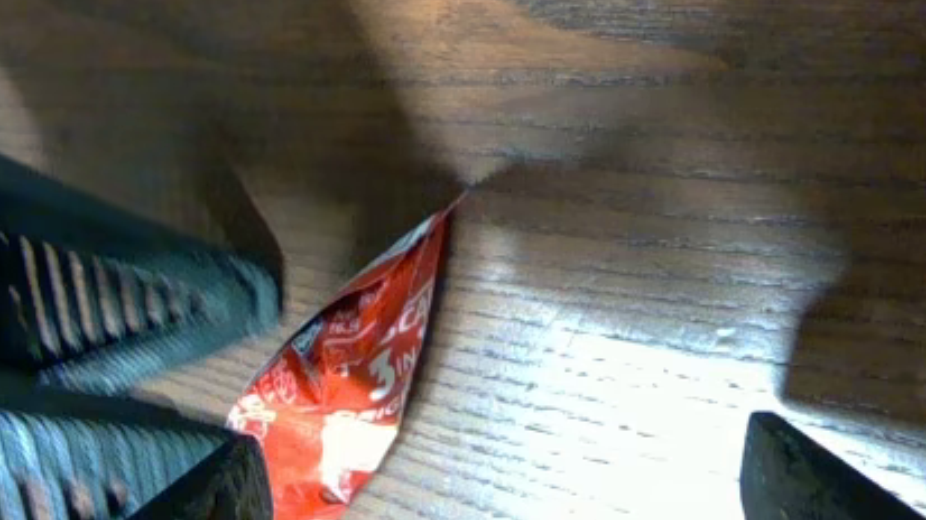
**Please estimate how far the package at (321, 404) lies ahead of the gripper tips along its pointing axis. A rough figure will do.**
3 cm

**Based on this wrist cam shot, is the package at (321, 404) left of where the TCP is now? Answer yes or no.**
yes

